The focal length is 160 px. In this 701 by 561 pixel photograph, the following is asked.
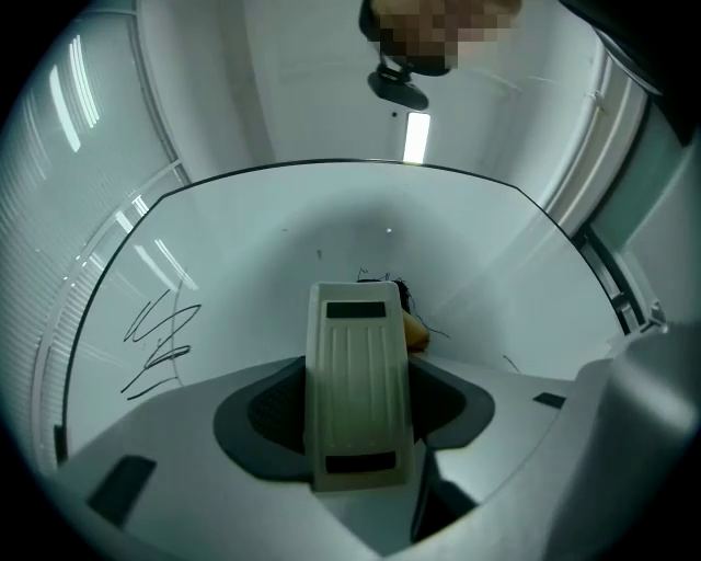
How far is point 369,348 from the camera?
0.078 meters

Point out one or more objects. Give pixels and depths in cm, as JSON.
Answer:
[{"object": "eraser", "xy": [355, 384], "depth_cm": 7.0}]

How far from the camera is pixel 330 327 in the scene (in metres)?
0.081

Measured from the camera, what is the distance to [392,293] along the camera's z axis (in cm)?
9.1

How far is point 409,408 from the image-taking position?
0.216 feet

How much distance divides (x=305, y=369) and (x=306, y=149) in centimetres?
197.9

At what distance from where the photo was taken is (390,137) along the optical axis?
138.0 centimetres

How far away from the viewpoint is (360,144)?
1433 mm

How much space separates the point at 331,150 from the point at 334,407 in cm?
197.8

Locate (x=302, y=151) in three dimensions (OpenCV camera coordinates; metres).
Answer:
(-0.508, -1.312, 1.437)

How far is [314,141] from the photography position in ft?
4.513

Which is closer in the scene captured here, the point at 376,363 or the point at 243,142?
the point at 376,363

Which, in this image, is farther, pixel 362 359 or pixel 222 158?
pixel 222 158

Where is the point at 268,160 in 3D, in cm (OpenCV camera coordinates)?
(-88.8, -126.0, 144.5)

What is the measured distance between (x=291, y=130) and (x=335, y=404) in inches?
79.12

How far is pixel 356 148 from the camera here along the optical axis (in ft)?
4.810

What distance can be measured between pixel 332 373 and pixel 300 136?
1.983 meters

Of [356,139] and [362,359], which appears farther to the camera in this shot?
[356,139]
